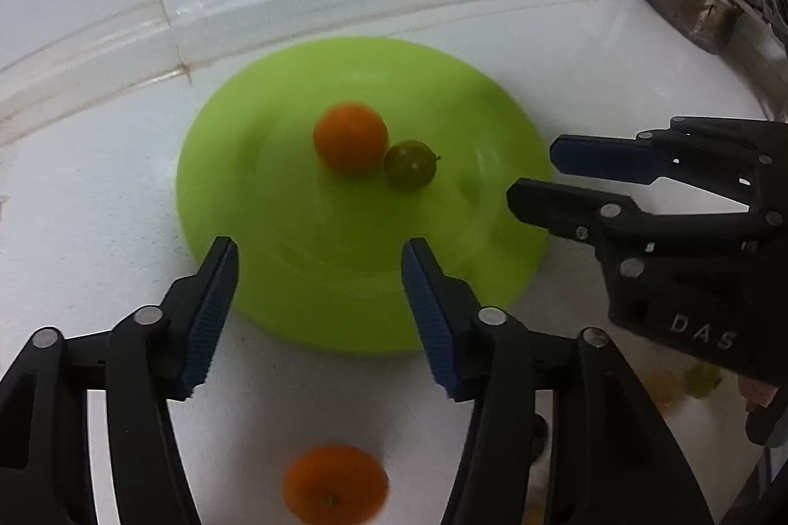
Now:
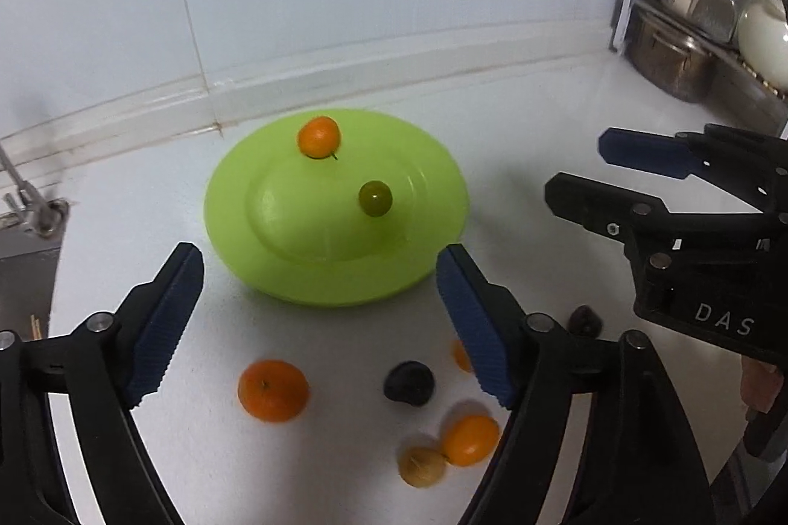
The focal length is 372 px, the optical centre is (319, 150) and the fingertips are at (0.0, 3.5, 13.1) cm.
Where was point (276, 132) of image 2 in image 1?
[266, 76]
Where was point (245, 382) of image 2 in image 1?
[295, 482]
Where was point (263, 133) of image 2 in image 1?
[248, 77]
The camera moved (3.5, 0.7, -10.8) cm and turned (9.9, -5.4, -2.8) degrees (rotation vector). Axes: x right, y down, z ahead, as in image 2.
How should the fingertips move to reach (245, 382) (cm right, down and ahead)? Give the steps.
Same point in image 1: (295, 482)
Lens distortion: too large to triangulate
Estimated depth ≈ 17.7 cm
Right of the camera ≈ -4.2 cm
Down from the camera ≈ 13.1 cm
Offset = (right, down, depth) - fingertips = (-4.2, 13.1, 17.7) - (0.0, 3.5, 13.1) = (-4.2, 9.6, 4.6) cm
Between the fingers? no
